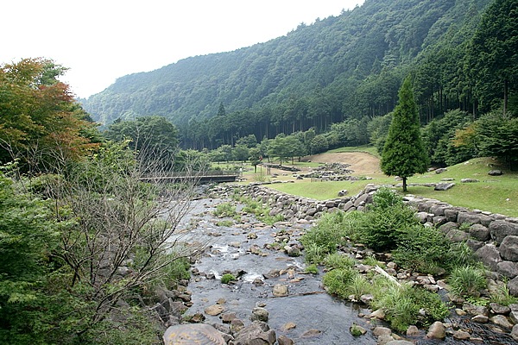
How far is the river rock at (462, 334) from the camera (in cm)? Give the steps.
Edge pixels: (453, 332), (469, 338)
Real size ≈ 38.1 cm
Size in pixels = √((469 - 453)² + (338 - 332)²) = 17 px
Focal length ≈ 310 px
Depth = focal length × real size / size in pixels = 310 × 38.1 / 17 = 694.8 cm
